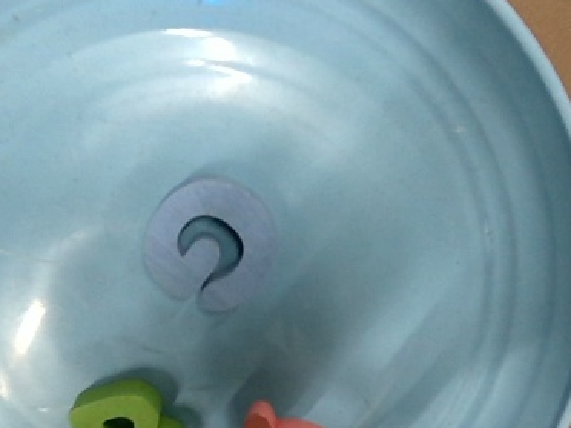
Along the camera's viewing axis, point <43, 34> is 13.9 centimetres out.
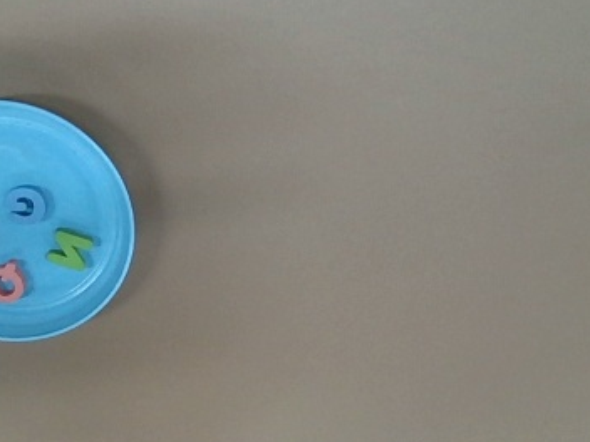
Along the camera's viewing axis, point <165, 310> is 54.9 centimetres out.
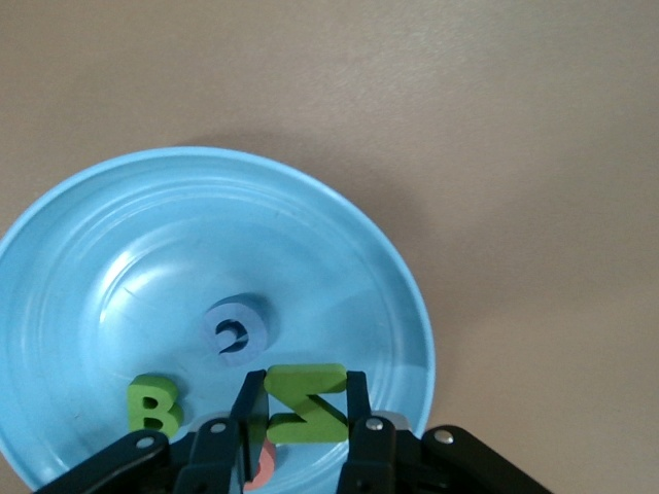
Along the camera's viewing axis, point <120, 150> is 17.4 centimetres out.
